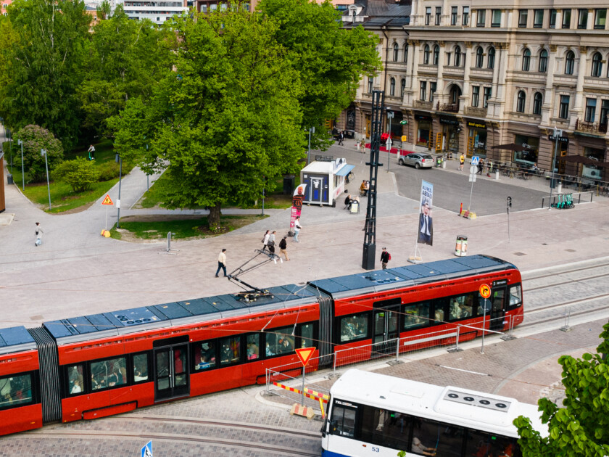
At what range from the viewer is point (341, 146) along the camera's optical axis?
75.7 m

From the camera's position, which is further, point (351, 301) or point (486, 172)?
point (486, 172)

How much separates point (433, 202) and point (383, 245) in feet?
40.4

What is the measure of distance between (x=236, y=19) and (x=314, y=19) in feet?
48.1

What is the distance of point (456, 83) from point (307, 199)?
24.7 metres

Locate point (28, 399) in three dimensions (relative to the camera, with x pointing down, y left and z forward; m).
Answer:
(4.22, 6.78, 20.36)

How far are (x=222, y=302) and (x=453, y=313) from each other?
25.7 feet

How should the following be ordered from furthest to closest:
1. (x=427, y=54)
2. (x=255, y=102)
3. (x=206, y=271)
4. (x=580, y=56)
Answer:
1. (x=427, y=54)
2. (x=580, y=56)
3. (x=255, y=102)
4. (x=206, y=271)

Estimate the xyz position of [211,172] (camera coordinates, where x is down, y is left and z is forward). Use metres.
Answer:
(-2.72, 4.51, 41.08)

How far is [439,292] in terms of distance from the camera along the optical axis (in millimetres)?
26847

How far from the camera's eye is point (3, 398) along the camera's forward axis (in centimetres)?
2001

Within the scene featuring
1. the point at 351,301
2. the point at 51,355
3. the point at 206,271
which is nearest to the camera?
the point at 51,355

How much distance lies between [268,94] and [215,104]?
340cm

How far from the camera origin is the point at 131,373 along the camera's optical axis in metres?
21.8

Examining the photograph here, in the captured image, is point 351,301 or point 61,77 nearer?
point 351,301

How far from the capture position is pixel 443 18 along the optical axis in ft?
226

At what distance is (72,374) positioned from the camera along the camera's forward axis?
2089cm

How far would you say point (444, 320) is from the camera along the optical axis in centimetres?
2735

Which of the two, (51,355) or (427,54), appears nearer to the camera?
(51,355)

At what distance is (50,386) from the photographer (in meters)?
20.6

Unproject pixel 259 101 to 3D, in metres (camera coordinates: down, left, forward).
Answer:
(-6.49, 2.31, 43.84)

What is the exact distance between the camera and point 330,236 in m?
43.0

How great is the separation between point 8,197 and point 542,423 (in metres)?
48.8
